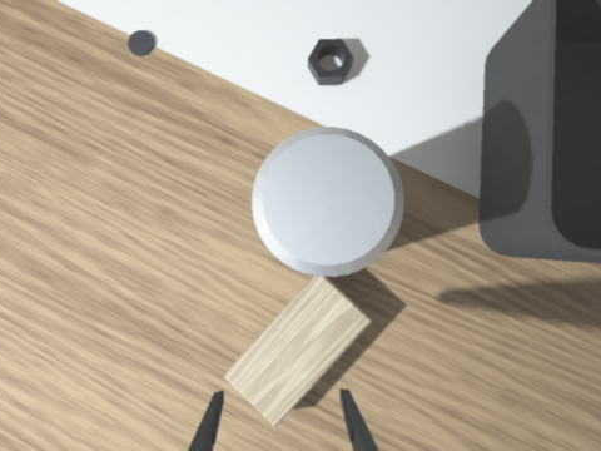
Which is nearest the camera out of the can @ column 327, row 202 and the bin @ column 594, row 134? Answer in JSON. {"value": "can"}
The block @ column 297, row 348 is how far from the camera in centimeters? Answer in JSON. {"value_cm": 24.6}
The bin @ column 594, row 134 from the block @ column 297, row 348, distance in centimeters? Answer in JSON. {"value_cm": 22.9}
Guess how far the coin @ column 140, row 43 is from the lens. Report lengths in centimeters. Answer in JSON. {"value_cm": 29.2}
From the viewpoint of this shot, is point column 537, row 447 under 20 cm away? Answer in JSON. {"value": false}
How far back from the lens is point column 184, row 303 in centimeters? Answer in JSON. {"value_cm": 27.8}
Tell me the distance from the viewpoint to the nut @ column 333, row 50. Report lengths in centimeters. Answer in JSON. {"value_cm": 28.4}
distance from camera to point column 476, row 318 in centimeters? Answer in JSON. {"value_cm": 27.3}
